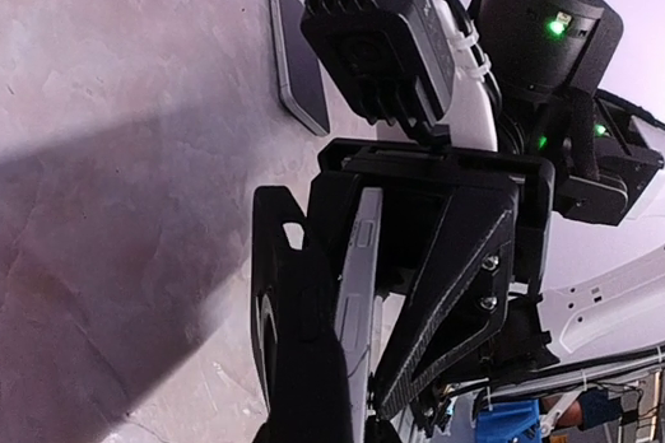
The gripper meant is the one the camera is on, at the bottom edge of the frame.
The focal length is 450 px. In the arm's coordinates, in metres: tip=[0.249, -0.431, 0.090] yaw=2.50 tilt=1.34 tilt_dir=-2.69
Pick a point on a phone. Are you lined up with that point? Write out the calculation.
Phone: at (301, 92)
Spot straight below the gripper: (104, 437)
Error right in the picture ≈ 0.098 m
Error up in the picture ≈ 0.252 m
Picture right, in the arm's axes = (cos(yaw), sin(yaw)) = (cos(2.50), sin(2.50)) = (-0.801, 0.598)
Picture up, in the arm's axes = (-sin(yaw), cos(yaw)) = (-0.598, -0.801)
Move = error right × picture right + error up × picture up = 0.098 × (-0.801, 0.598) + 0.252 × (-0.598, -0.801) = (-0.229, -0.143) m
Goal = tip + move = (0.249, -0.431) + (-0.229, -0.143) = (0.020, -0.574) m
Length of the move = √((-0.229)² + (-0.143)²) = 0.270 m
Lined up (within 0.02 m)? 0.270 ≥ 0.02, so no
